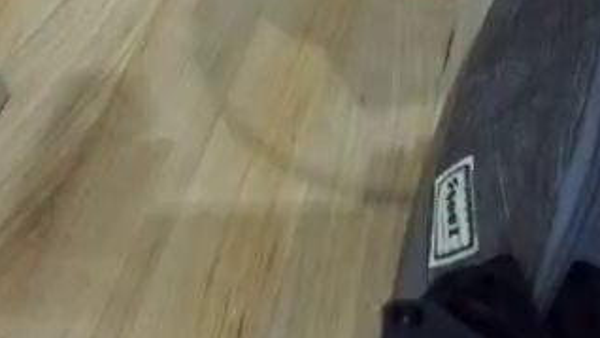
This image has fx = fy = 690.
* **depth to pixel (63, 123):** 29.2 cm
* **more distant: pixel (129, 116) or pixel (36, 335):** Pixel (129, 116)
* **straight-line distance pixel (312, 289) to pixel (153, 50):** 13.4 cm
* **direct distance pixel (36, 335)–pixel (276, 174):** 10.6 cm
